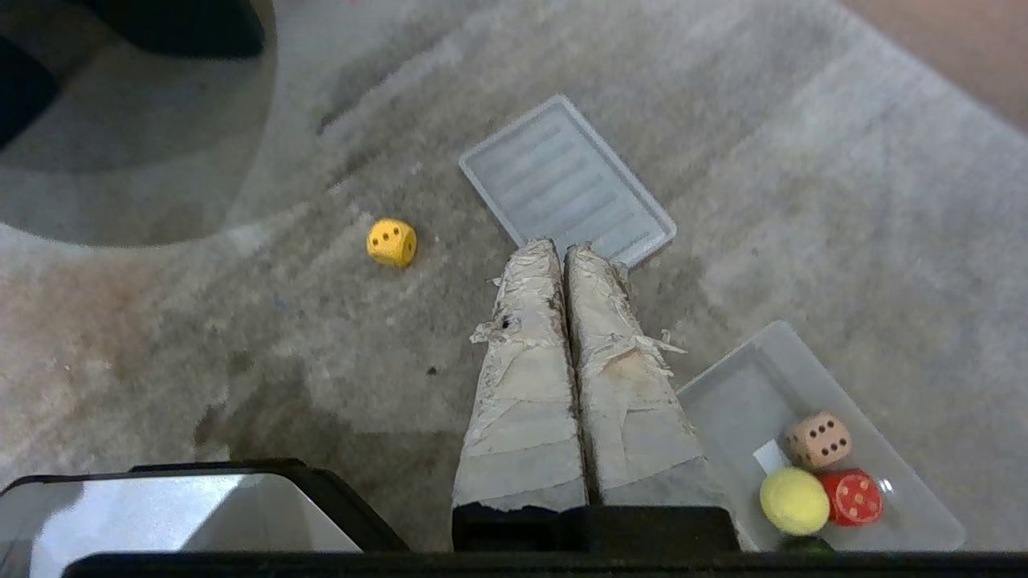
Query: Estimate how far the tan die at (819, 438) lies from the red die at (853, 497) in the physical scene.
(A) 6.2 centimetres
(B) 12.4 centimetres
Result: A
